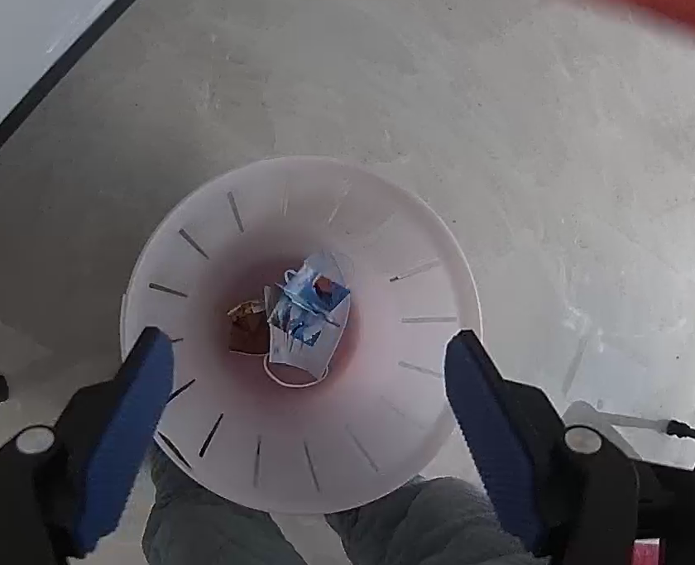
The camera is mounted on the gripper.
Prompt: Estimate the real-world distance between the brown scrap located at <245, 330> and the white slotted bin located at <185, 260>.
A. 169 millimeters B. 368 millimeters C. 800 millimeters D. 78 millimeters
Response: A

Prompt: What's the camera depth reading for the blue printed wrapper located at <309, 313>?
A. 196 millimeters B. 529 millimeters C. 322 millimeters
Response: B

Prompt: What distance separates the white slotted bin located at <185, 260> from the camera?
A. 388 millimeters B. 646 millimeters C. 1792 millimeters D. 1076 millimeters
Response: A

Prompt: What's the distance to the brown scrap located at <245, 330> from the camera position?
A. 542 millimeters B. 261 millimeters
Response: A

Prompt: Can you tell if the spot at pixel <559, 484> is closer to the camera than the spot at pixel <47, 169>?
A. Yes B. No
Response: A

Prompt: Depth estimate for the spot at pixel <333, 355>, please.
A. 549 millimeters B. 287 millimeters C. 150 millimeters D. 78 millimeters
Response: A

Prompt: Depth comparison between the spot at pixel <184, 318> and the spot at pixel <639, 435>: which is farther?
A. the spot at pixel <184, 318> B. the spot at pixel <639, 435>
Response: B

